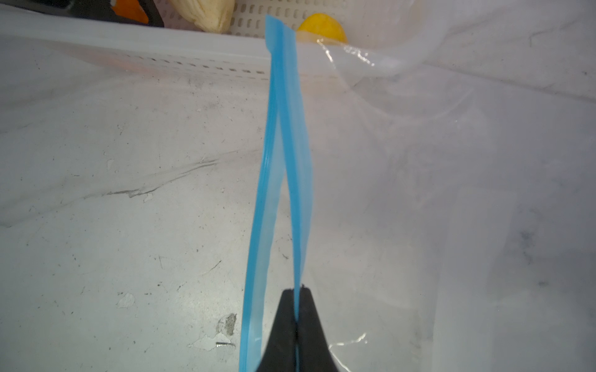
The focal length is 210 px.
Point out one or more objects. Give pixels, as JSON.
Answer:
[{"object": "clear zip-top bag", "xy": [452, 192]}]

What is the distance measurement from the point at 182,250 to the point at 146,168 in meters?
0.088

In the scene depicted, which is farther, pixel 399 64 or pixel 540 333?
pixel 540 333

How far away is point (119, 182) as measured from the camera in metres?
0.215

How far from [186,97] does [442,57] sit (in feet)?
0.875

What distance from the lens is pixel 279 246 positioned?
19.9cm

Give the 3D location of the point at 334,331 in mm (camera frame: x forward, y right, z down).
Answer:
(188, 36, 127)

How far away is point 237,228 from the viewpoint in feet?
0.666

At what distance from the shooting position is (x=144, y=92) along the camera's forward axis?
0.225 meters

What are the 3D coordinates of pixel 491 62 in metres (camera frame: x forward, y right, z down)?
(0.208, 0.198, -0.111)

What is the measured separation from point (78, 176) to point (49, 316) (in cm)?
12.9

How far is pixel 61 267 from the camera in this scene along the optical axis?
0.208 metres

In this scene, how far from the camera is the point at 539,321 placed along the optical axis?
0.180 meters

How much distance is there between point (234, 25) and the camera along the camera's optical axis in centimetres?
22.1

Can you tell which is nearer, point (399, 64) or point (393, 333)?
point (399, 64)

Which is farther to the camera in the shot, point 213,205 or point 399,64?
point 213,205

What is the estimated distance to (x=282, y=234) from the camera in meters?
0.200

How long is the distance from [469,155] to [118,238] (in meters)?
0.350
